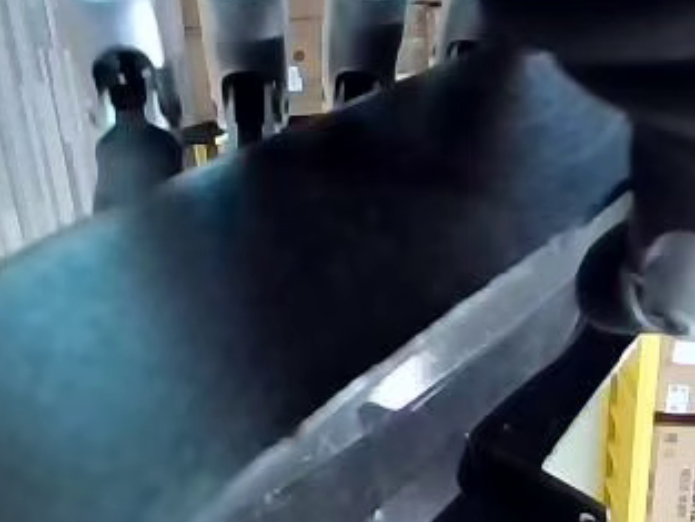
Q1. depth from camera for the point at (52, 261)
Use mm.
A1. About 75 millimeters.

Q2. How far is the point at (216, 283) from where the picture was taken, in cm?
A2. It's roughly 8.3 centimeters from the lens.

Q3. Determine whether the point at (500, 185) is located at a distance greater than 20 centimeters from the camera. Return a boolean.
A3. false

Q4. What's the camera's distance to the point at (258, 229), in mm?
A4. The point at (258, 229) sits about 92 millimeters away.

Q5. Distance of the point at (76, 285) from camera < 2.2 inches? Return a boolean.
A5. false

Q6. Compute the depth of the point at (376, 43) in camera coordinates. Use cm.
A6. Looks like 16.7 centimeters.

